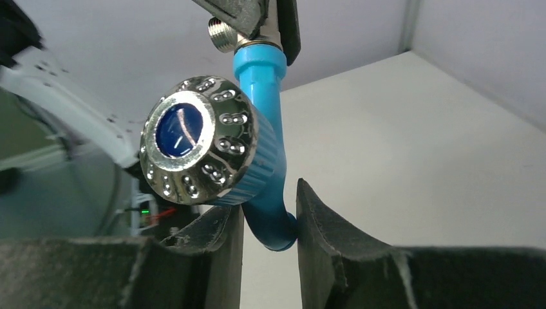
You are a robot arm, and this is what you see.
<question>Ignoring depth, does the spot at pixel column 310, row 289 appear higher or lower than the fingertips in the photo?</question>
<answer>lower</answer>
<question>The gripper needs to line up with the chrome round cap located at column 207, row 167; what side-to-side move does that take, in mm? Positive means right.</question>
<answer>-18</answer>
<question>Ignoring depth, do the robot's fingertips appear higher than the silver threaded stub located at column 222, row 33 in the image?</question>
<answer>no</answer>
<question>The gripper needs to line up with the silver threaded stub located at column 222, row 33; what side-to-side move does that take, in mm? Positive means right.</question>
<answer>-26</answer>
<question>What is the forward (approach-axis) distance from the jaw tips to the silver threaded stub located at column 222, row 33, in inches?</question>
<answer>2.3</answer>
